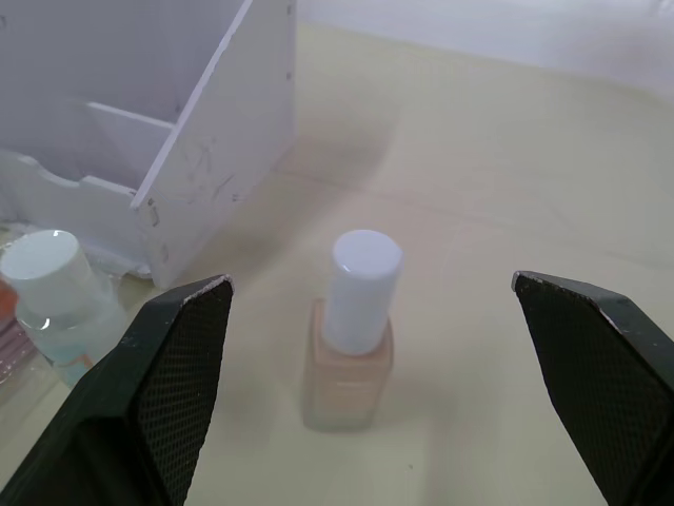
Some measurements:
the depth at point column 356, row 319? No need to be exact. 6 inches
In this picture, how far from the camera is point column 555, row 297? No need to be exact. 3 inches
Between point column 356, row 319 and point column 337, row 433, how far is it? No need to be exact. 3 inches
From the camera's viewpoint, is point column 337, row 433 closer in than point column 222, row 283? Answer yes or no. no
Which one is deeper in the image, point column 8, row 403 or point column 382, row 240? point column 8, row 403
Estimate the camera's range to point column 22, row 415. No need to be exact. 7 inches
